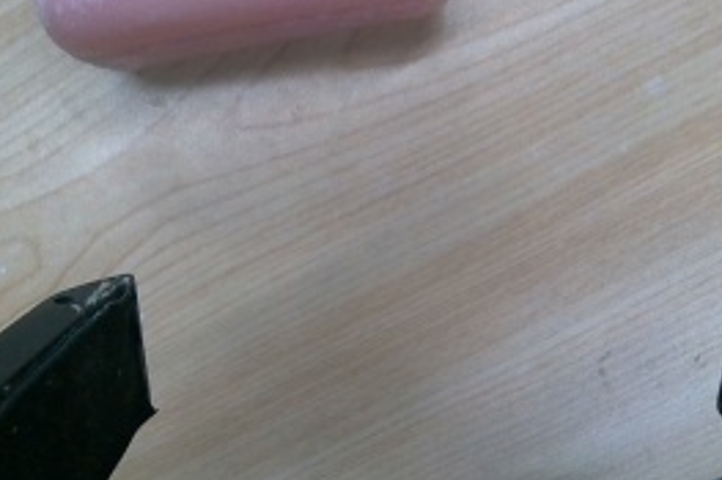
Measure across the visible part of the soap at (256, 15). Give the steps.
Physical span ≈ 7.0 cm
Edge pixels: (39, 15), (429, 15)
Span in the image = 429 − 39 = 390 px
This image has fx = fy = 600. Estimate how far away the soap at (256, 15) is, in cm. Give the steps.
Depth = focal length × physical span ÷ span in the image = 600 × 7.0 ÷ 390 = 10.8 cm
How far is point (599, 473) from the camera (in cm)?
14.3
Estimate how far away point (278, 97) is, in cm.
13.0
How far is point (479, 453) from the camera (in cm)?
14.3
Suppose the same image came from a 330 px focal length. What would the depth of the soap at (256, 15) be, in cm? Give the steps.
Depth = focal length × physical span ÷ span in the image = 330 × 7.0 ÷ 390 = 5.9 cm
